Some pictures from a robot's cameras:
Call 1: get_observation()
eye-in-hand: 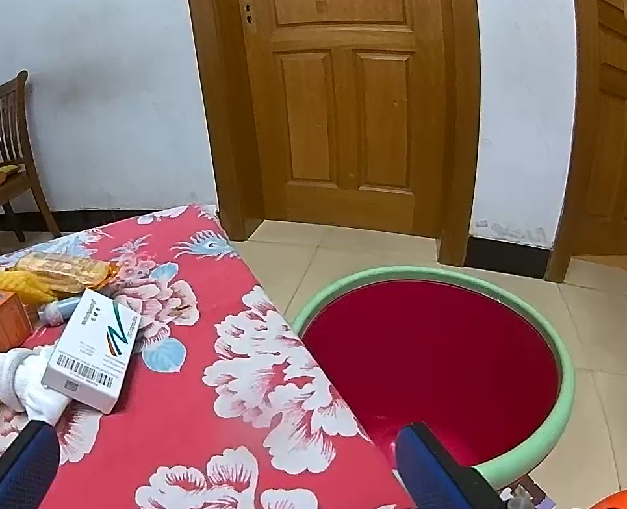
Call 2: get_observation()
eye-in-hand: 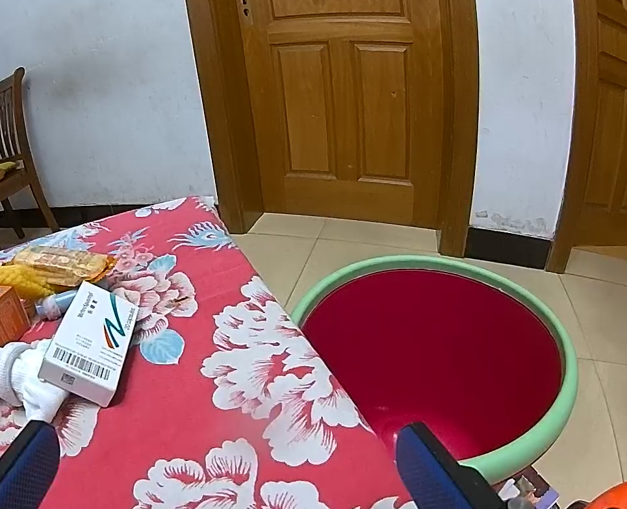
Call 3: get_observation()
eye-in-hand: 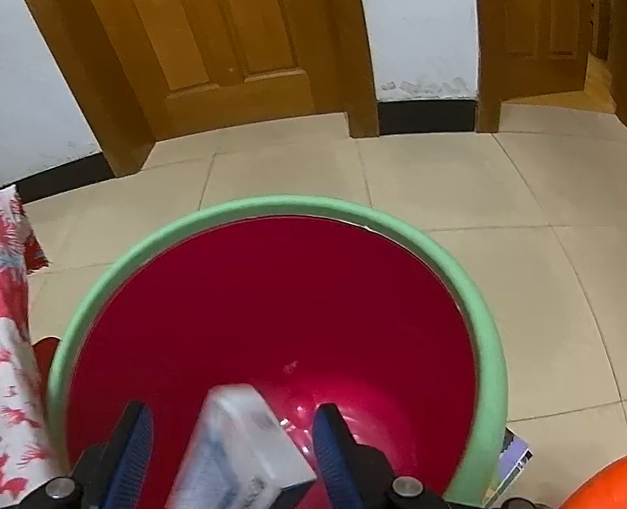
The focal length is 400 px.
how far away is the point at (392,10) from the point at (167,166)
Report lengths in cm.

About 95.2cm, straight-line.

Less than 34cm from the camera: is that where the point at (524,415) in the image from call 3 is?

nope

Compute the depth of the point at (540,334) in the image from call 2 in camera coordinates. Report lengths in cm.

Close to 31.3cm.

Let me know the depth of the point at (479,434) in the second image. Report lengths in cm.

About 42.2cm from the camera.

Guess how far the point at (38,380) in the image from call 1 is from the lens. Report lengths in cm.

About 19.5cm.

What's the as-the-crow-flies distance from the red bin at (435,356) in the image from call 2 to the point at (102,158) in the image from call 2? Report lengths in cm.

approx 170.9cm

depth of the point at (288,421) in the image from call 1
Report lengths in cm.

Roughly 21.7cm.

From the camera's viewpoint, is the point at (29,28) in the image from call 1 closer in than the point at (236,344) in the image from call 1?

nope

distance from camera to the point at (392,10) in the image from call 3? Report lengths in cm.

Around 100.8cm.

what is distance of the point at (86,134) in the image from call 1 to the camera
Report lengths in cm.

Around 156.6cm.

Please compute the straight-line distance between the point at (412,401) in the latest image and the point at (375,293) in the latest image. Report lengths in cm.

That's roughly 12.5cm.

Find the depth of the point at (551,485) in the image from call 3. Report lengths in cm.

52.5cm.

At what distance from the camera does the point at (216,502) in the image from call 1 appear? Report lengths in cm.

The depth is 16.8cm.

